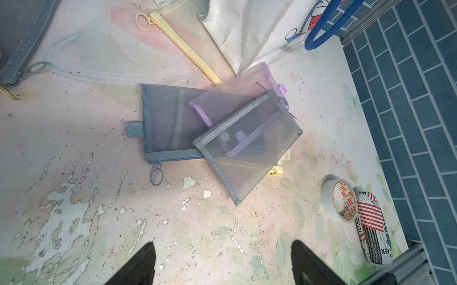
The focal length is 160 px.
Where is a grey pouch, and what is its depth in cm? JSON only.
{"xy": [241, 147], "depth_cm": 27.5}
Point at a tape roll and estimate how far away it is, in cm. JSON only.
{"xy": [330, 195], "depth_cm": 35.5}
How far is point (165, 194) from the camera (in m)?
0.241
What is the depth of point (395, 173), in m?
0.556
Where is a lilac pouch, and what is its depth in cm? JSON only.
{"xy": [222, 100], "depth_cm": 30.7}
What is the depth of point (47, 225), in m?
0.184
